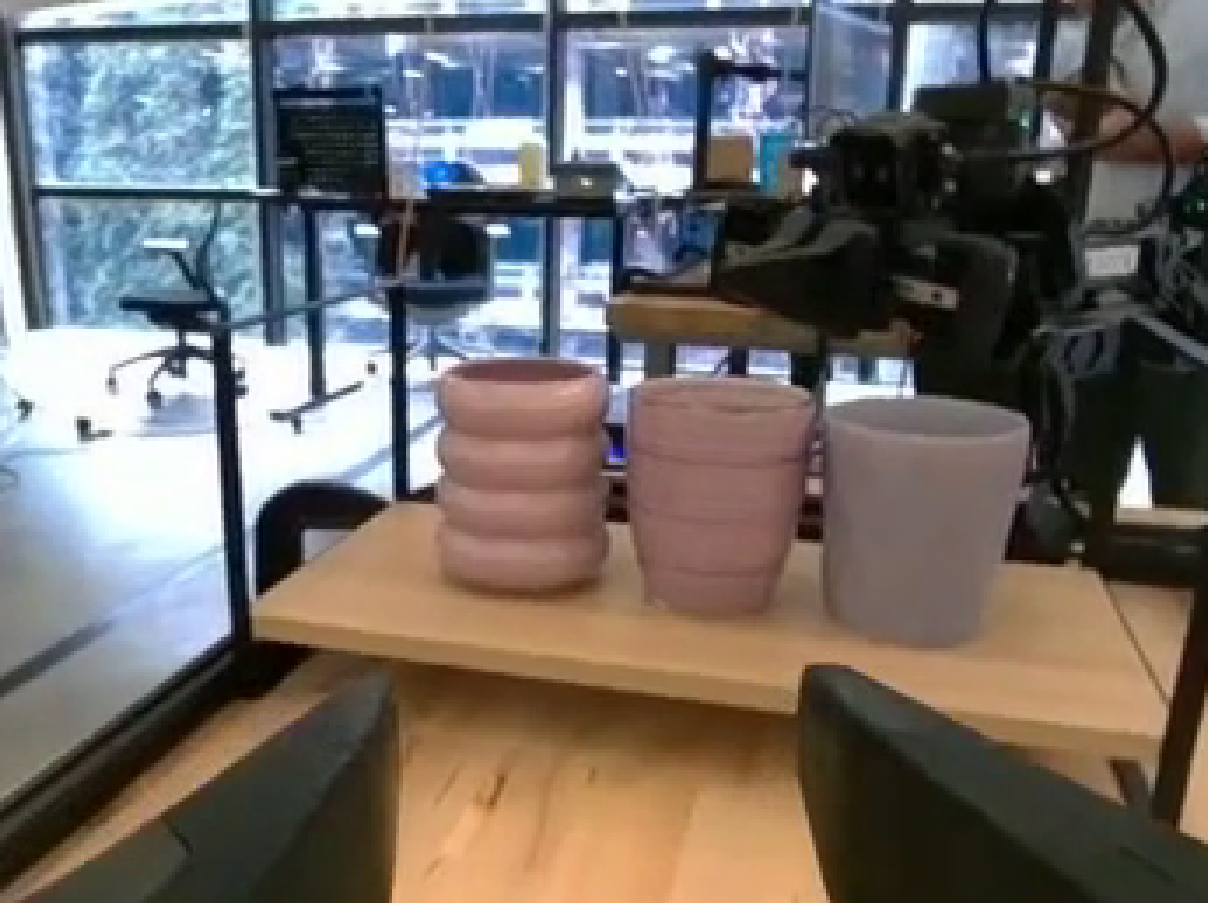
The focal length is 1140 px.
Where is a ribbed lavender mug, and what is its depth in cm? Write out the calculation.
Position in the image: (723, 428)
Edges: (721, 379), (721, 614)
Apparent size = 614 - 379 = 235 px
True size ≈ 11.2 cm
Distance = focal length * true size / apparent size = 1140 * 11.2 / 235 = 54.3 cm
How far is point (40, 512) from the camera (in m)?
3.406
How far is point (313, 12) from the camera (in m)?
4.161
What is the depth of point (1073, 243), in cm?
66.4
